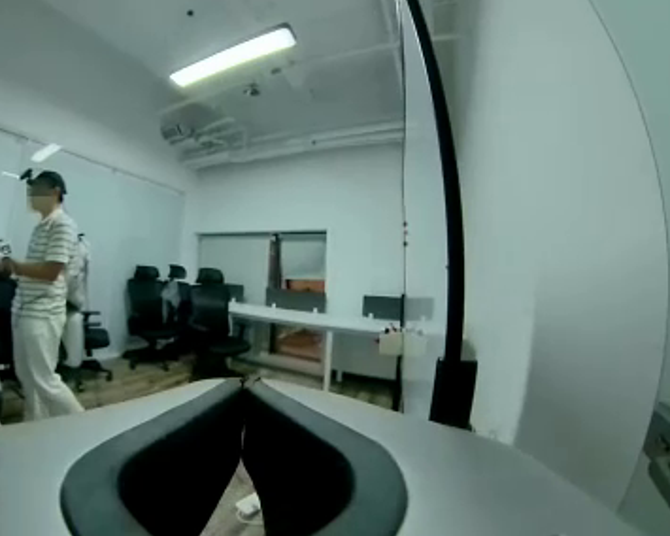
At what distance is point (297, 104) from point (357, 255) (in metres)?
2.178

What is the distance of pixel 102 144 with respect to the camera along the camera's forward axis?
2369 millimetres

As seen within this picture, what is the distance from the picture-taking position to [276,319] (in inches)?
115.60

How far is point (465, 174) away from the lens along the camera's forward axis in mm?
2828

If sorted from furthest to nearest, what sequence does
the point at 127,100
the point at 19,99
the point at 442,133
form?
the point at 127,100, the point at 19,99, the point at 442,133

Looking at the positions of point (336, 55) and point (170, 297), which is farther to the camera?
point (170, 297)

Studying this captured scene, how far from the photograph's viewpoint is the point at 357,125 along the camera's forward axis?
3322mm

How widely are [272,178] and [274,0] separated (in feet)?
7.252

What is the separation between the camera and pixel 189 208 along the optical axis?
153.76 inches

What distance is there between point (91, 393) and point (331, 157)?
3740 millimetres

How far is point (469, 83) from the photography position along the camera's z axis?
7.115 feet

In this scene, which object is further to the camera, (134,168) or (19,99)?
(134,168)

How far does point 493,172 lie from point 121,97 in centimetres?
403.1

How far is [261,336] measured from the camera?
12.789 feet

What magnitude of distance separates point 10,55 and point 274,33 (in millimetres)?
2695

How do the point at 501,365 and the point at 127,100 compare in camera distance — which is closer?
the point at 501,365

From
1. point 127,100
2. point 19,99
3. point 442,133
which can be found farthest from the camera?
point 127,100

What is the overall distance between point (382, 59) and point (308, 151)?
4.806 feet

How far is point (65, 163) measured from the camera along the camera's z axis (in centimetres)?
195.4

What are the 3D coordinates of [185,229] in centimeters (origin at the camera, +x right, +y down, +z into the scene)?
(-223.3, -56.9, 387.1)

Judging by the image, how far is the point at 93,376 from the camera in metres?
2.126

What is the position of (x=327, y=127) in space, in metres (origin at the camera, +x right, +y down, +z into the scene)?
(-0.030, -1.870, 3.598)

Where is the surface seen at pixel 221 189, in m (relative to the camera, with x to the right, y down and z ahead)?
(-1.674, -1.188, 3.945)
